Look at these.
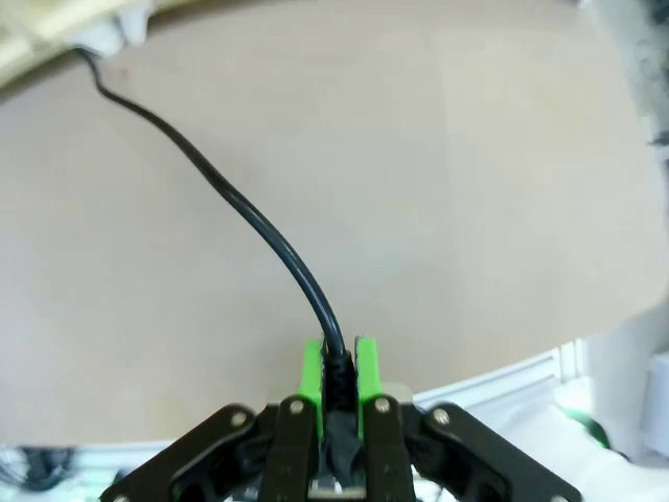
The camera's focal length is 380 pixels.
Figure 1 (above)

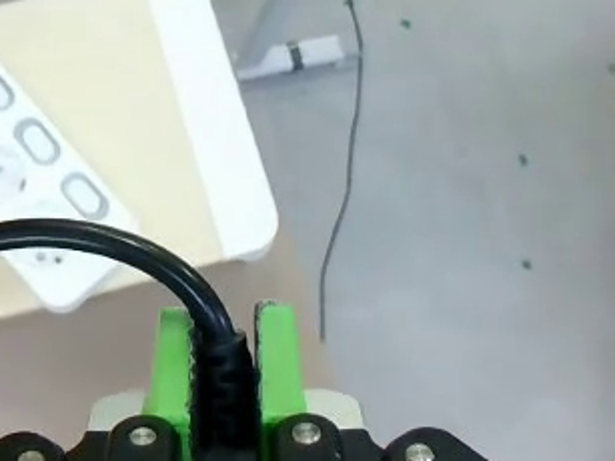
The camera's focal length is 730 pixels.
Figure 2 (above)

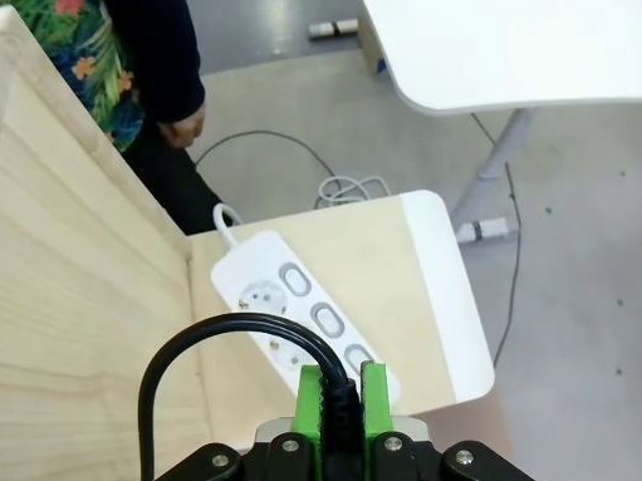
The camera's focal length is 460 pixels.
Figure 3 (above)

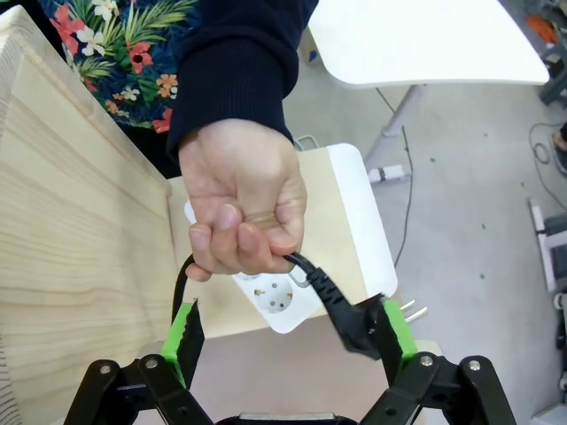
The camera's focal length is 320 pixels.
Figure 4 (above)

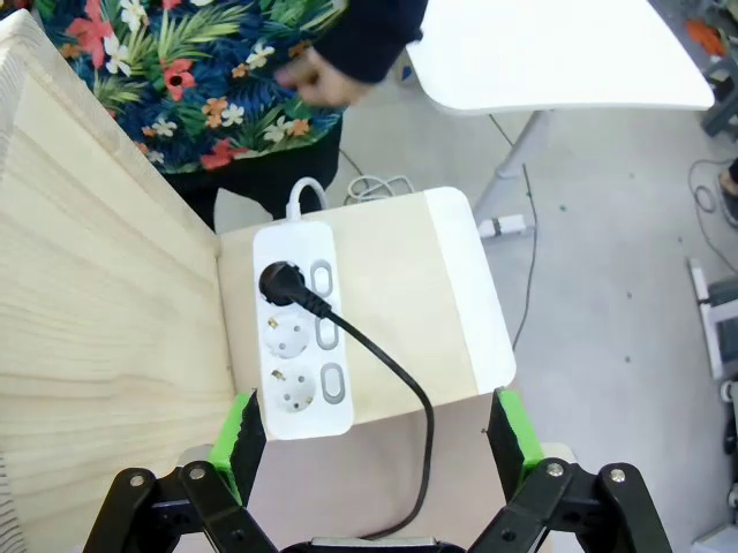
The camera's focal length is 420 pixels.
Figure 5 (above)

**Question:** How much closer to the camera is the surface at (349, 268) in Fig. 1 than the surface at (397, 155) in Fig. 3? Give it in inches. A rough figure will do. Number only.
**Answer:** 48

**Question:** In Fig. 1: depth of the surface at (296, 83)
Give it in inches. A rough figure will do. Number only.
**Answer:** 12

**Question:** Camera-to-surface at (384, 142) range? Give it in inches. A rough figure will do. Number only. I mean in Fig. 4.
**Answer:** 39

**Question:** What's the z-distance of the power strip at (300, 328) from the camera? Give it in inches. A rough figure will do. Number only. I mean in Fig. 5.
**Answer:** 13

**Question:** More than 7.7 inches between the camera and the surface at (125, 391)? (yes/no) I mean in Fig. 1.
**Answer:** Yes

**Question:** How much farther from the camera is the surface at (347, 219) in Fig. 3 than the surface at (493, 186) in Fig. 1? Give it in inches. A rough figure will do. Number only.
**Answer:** 4

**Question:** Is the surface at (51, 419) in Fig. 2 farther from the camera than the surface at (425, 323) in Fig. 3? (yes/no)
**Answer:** Yes

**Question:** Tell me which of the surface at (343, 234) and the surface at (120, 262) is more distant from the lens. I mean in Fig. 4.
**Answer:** surface at (343, 234)

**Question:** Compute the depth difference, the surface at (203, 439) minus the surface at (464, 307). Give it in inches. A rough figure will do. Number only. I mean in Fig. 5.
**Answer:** -5

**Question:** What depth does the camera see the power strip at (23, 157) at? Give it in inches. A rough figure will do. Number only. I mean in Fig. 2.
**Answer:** 15

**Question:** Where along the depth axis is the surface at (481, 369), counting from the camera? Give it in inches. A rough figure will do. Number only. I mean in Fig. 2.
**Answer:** 60

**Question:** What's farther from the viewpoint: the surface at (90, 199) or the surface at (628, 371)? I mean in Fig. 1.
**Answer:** surface at (628, 371)

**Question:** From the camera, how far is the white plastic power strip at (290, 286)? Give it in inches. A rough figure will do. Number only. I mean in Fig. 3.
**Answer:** 14

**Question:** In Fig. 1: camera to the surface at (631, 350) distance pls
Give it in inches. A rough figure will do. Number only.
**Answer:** 50

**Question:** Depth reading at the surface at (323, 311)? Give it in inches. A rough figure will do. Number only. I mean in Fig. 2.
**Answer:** 57

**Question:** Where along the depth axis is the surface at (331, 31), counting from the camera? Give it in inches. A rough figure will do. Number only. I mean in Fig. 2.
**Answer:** 61

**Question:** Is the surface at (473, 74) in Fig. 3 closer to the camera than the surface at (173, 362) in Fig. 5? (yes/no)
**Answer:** No

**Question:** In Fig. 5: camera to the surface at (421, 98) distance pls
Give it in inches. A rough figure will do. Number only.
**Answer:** 61

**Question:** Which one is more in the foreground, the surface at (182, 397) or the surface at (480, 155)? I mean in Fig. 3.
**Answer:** surface at (182, 397)

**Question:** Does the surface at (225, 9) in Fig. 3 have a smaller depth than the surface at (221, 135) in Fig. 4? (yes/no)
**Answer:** No

